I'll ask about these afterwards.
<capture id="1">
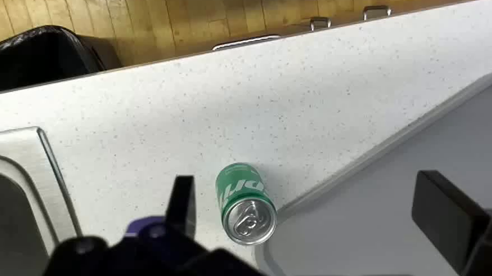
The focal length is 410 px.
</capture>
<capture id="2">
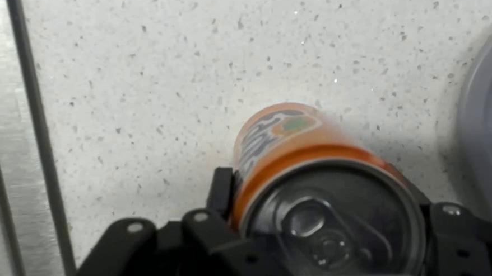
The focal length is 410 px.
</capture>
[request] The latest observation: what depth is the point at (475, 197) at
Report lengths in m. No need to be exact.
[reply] 0.23m.
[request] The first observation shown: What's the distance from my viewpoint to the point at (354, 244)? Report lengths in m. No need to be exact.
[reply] 0.56m.
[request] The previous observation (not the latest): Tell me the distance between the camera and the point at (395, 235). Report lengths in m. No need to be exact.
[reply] 0.57m.
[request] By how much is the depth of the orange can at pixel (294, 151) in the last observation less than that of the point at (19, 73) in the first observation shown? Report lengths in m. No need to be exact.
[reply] 0.74m.
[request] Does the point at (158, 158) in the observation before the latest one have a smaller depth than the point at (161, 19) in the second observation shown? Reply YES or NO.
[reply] NO.
